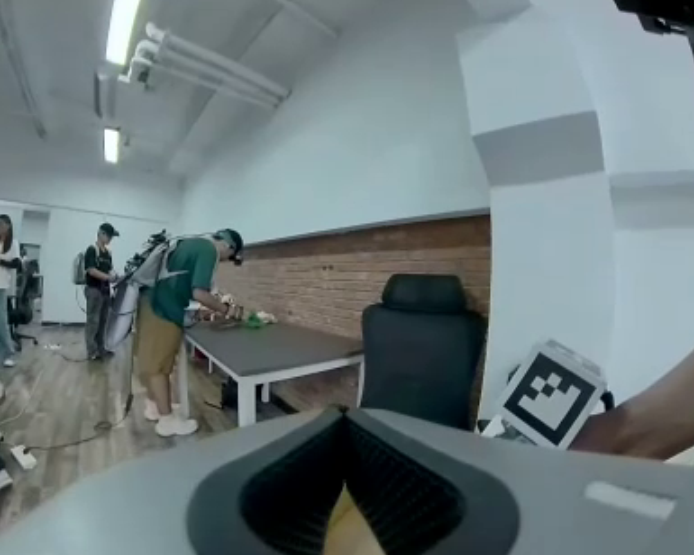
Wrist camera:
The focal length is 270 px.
So how far is pixel <134, 150> from pixel <199, 202>, in meters? Answer in JSON.
Answer:
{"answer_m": 1.6}
I need to know which of pixel <503, 177> and pixel <258, 395> is farther from the camera. Answer in JSON.
Answer:
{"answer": "pixel <258, 395>"}
Distance from camera to pixel <222, 411>: does it exceed 5 m? Answer in JSON.
Answer:
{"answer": false}
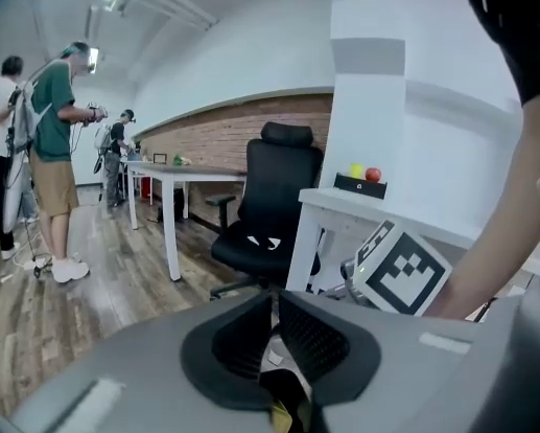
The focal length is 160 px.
So how far is pixel <195, 126> from pixel <399, 199>, in meters? Answer in JSON.
Answer:
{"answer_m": 2.3}
I need to know which of pixel <399, 199> and pixel <237, 99> is farther from the camera. Answer in JSON.
Answer:
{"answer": "pixel <237, 99>"}
Distance from camera to pixel <390, 304>: does it exceed 0.05 m? Answer in JSON.
Answer:
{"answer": true}
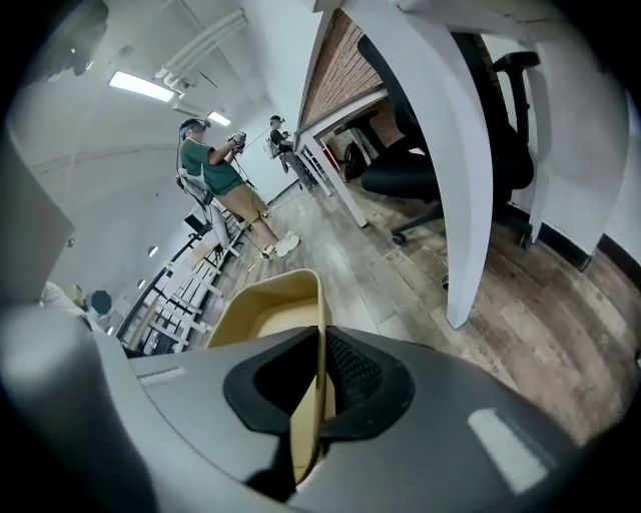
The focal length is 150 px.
So how far is pixel <195, 154> from pixel <241, 259>, in meters? Answer in JSON.
Answer:
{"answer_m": 2.0}
I need to know which of pixel <382, 171> and pixel <417, 258> is farther from the camera. Answer in JSON.
Answer:
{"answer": "pixel <417, 258>"}
Distance from camera to pixel <382, 229>: does it exceed 0.7 m? Answer in JSON.
Answer:
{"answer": true}
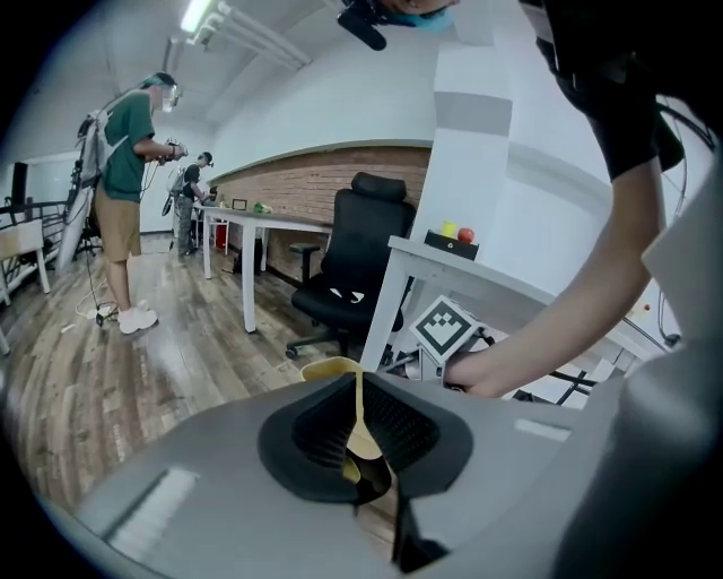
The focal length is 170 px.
So how far is the container at pixel <328, 368> from pixel <375, 201>, in meters? Answer in JSON.
Answer:
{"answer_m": 1.0}
I need to know which of the container at pixel <328, 368> and the black office chair at pixel <350, 273> is farther from the camera. Answer in JSON.
Answer:
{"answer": "black office chair"}
Distance from camera to pixel <443, 255>: does it exceed 0.6 m? Answer in JSON.
Answer:
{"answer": false}
